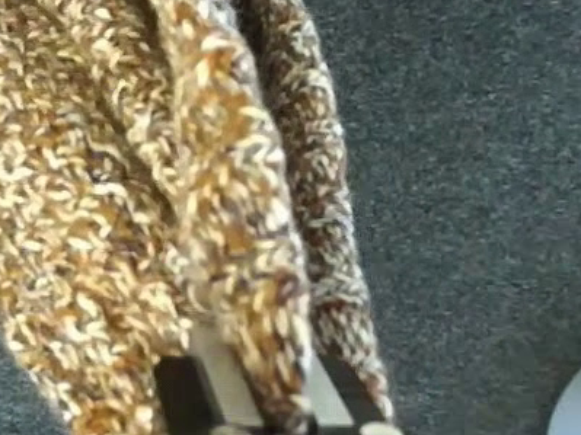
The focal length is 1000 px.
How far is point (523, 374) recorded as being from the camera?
1945 mm

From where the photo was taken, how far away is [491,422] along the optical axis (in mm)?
1983

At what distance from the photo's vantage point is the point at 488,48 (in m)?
1.61

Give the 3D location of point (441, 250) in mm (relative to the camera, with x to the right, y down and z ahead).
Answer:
(241, 58, 1768)

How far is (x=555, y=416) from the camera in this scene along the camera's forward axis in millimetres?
1992

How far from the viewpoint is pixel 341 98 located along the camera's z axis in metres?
1.58

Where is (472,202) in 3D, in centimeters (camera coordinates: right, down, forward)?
(28.2, -2.1, 173.9)

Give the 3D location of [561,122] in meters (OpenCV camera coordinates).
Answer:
(0.405, -0.144, 1.708)

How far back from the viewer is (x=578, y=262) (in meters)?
1.85

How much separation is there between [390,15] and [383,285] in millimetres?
469

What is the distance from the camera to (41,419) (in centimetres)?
172.0

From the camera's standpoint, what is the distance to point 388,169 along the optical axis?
1667 mm

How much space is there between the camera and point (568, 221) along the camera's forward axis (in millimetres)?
1802
